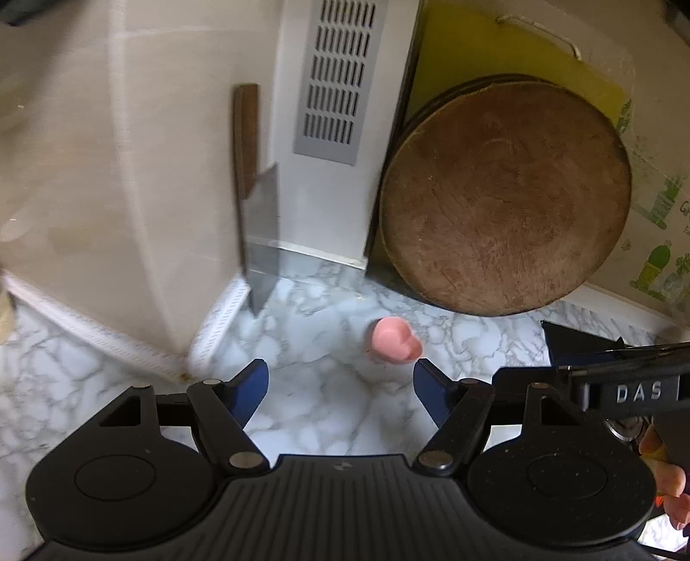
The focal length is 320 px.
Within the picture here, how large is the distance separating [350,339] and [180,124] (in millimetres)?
333

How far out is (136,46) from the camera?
0.115 m

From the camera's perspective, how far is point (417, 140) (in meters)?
0.316

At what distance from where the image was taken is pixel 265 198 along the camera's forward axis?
36.4 centimetres

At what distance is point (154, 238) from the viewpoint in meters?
0.205

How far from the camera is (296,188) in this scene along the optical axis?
0.412 m

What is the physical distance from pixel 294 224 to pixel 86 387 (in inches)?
14.48

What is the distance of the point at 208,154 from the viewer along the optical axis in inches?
9.53

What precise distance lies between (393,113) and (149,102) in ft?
0.854

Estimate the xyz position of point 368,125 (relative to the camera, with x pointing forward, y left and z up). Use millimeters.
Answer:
(338, -31, 185)

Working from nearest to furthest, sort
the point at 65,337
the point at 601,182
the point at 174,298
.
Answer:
the point at 174,298 < the point at 601,182 < the point at 65,337

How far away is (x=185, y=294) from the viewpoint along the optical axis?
0.896 ft

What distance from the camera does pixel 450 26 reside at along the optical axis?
0.302 metres

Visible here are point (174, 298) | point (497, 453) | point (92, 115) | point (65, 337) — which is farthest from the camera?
point (65, 337)

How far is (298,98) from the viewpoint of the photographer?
0.329 meters

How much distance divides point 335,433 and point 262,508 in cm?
31.3

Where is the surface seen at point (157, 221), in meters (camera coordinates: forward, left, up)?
(0.203, 0.132, 0.047)

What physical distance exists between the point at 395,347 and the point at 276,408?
6.90 inches

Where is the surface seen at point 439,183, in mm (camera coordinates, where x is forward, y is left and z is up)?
(350, -114, 119)

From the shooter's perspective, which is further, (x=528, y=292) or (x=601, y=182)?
(x=528, y=292)

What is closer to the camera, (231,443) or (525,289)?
(231,443)

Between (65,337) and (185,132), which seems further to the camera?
(65,337)

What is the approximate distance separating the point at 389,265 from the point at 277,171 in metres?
0.269
